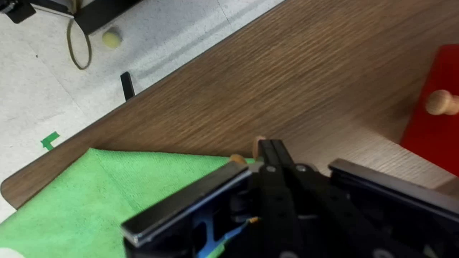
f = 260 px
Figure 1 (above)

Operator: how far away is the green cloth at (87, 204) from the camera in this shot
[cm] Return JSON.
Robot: {"result_cm": 30.1}
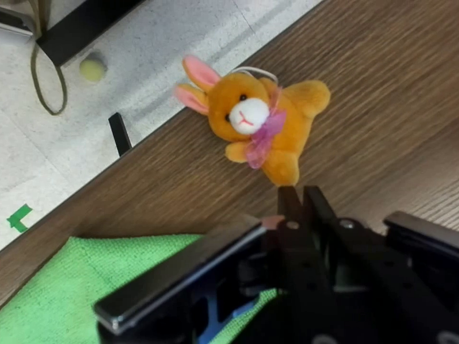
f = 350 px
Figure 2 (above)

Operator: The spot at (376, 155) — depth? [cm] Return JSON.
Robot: {"result_cm": 23.1}
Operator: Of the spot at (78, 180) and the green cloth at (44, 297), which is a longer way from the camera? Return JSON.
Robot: {"result": "spot at (78, 180)"}
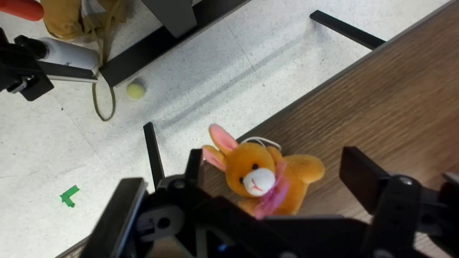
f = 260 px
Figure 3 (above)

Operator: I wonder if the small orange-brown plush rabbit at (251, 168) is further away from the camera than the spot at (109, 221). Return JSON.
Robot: {"result": true}
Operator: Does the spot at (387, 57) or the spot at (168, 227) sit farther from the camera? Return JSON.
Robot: {"result": "spot at (387, 57)"}
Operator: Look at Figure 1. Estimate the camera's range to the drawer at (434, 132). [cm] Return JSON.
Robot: {"result_cm": 26.9}
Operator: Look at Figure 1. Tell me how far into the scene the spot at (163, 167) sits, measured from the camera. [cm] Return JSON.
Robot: {"result_cm": 29.2}
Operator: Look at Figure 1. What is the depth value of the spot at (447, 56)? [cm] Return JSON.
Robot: {"result_cm": 27.2}
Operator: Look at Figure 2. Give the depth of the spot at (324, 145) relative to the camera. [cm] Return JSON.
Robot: {"result_cm": 22.7}
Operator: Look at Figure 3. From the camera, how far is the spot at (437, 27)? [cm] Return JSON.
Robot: {"result_cm": 19.8}
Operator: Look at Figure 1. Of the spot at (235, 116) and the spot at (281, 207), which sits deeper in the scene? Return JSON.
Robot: {"result": "spot at (235, 116)"}
